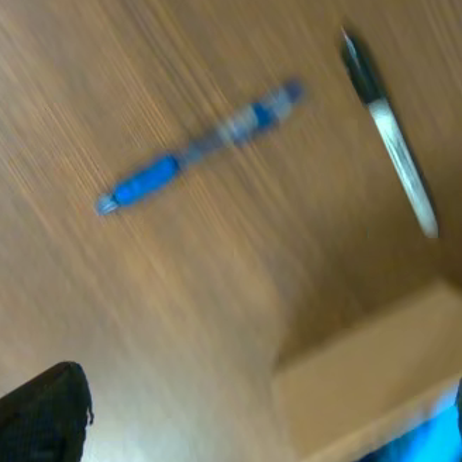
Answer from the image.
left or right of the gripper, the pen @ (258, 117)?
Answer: left
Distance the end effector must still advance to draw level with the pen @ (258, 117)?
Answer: 21.3 centimeters
